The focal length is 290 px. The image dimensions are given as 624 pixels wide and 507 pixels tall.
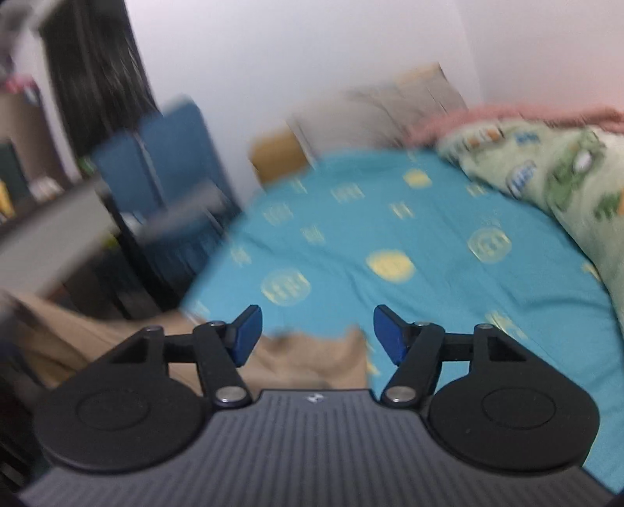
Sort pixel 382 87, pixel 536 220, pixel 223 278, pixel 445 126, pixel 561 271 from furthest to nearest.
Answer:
pixel 382 87 → pixel 445 126 → pixel 223 278 → pixel 536 220 → pixel 561 271

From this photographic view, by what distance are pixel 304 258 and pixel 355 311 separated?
196 mm

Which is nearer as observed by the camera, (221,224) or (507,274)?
(507,274)

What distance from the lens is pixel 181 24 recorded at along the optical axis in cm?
100.6

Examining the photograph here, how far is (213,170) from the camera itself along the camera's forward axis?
4.322 ft

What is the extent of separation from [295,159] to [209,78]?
1.975 feet

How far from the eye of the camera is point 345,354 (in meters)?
0.308

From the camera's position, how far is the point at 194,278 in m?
1.150

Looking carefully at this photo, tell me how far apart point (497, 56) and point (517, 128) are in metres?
0.568

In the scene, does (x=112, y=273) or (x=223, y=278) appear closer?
(x=223, y=278)

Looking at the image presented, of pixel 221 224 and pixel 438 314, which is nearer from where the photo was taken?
pixel 438 314

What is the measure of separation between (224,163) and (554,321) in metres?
1.401

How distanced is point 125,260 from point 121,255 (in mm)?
30

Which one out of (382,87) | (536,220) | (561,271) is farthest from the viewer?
(382,87)

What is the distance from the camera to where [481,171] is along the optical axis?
0.581 meters

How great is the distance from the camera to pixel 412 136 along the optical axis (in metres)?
0.947

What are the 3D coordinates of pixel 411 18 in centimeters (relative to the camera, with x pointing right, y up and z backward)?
(41.4, 96.7, -94.8)

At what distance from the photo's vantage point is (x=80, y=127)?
133.8 centimetres

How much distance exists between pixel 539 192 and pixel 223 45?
133.5 centimetres

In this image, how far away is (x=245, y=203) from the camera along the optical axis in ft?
4.674

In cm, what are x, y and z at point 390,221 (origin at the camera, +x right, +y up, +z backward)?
(15.2, 3.7, -58.7)

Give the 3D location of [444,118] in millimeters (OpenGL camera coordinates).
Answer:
(413, 391, -820)

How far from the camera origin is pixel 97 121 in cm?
132.6
